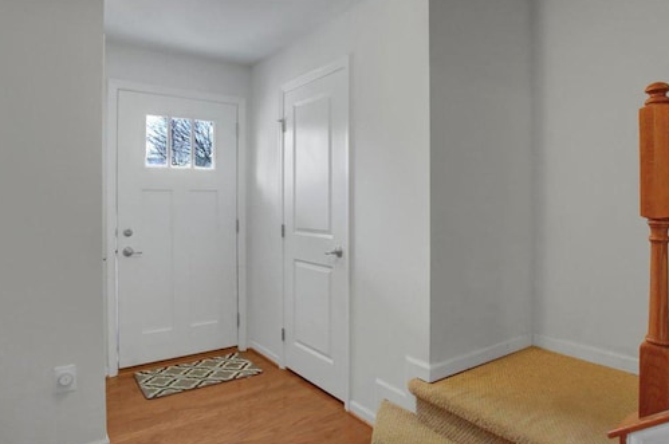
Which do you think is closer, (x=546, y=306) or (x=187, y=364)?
(x=546, y=306)

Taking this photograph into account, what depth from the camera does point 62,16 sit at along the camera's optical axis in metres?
2.19

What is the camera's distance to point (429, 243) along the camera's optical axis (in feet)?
7.01

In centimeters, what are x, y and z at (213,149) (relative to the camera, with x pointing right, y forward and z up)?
(-100, 379, 61)

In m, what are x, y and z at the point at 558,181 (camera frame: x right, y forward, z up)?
(1.25, 2.43, 0.22)

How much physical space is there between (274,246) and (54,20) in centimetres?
196

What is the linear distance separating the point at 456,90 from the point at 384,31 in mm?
545

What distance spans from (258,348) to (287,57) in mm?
2341

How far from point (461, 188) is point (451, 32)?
2.54 ft

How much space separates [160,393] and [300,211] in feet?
4.94

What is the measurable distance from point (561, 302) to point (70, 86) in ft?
9.06

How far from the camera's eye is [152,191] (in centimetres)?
355

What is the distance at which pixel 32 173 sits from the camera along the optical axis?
2146 mm

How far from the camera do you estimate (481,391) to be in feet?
6.65

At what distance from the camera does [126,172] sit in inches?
136

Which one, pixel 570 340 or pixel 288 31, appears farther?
pixel 288 31

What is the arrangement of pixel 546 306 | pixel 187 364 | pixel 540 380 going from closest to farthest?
pixel 540 380 → pixel 546 306 → pixel 187 364

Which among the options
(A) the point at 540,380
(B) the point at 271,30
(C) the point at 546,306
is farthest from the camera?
(B) the point at 271,30

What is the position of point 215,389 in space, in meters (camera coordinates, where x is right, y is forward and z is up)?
(-0.79, 3.09, -1.12)

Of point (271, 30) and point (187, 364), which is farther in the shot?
point (187, 364)

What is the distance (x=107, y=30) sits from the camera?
311 cm

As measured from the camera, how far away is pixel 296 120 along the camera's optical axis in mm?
3185

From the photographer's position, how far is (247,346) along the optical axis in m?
3.94
